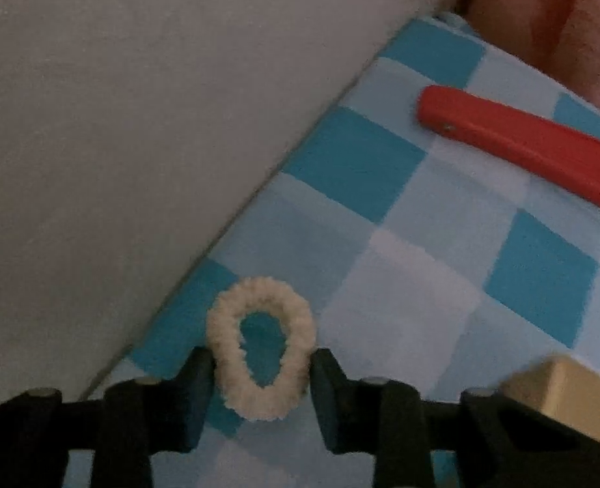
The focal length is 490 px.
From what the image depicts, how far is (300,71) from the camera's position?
0.632 ft

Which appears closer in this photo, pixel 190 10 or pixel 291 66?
pixel 190 10

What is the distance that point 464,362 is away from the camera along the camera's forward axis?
0.189 metres

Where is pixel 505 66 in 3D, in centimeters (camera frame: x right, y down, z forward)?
(13.7, -11.6, 28.4)

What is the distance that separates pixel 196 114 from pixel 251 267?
0.078 m

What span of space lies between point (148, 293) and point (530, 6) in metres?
0.408

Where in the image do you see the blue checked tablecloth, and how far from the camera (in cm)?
(432, 263), 21.0 cm

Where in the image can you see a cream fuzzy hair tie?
(263,292)

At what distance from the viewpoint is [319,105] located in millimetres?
235

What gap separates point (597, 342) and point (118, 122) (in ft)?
0.726

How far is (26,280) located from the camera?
107 millimetres

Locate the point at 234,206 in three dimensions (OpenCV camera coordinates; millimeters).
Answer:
(-28, -16, 207)

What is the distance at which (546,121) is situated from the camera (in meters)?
0.244

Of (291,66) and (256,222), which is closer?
(291,66)

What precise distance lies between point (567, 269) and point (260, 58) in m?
0.175

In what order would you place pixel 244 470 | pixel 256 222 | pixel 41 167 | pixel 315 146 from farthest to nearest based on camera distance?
1. pixel 315 146
2. pixel 256 222
3. pixel 244 470
4. pixel 41 167

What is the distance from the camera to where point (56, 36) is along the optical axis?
0.077 m

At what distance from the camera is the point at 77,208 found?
0.113 metres

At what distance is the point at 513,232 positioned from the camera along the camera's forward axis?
0.223m
